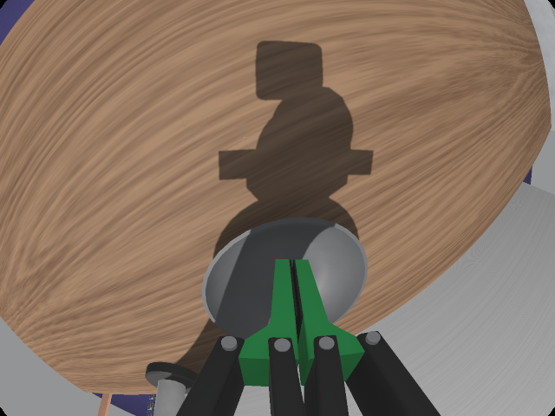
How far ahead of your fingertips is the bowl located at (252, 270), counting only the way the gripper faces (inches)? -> Approximately 2.7 in.
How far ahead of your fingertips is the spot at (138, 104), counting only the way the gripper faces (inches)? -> Approximately 2.3 in.
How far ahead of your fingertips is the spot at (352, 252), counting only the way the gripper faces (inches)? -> Approximately 2.5 in.
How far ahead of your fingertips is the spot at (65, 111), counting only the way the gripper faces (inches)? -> Approximately 1.8 in.
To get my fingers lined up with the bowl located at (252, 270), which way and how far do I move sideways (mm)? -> Left: 28 mm.
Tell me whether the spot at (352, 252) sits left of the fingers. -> No.
